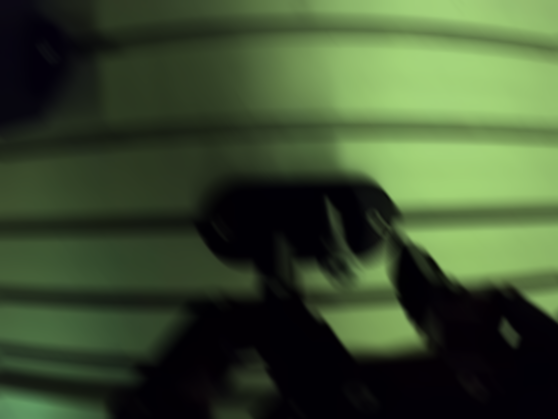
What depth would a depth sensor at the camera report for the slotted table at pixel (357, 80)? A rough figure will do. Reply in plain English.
Roughly 8 inches.
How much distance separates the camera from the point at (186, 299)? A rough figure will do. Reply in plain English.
It's 10 inches away.
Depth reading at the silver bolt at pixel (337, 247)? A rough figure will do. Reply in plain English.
The silver bolt at pixel (337, 247) sits about 7 inches away.
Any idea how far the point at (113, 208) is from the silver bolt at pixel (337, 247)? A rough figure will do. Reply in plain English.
Looks like 5 inches.
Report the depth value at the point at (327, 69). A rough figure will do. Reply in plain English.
The camera is 8 inches from the point at (327, 69).
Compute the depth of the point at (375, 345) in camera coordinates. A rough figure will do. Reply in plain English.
Roughly 10 inches.
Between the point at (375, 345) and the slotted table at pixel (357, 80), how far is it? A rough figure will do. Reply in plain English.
Roughly 6 inches.
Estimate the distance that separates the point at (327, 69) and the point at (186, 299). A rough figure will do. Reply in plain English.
That's roughly 6 inches.
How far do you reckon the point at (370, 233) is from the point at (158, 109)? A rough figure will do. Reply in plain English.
Straight line: 5 inches.
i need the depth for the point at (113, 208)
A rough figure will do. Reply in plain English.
It's roughly 9 inches from the lens.
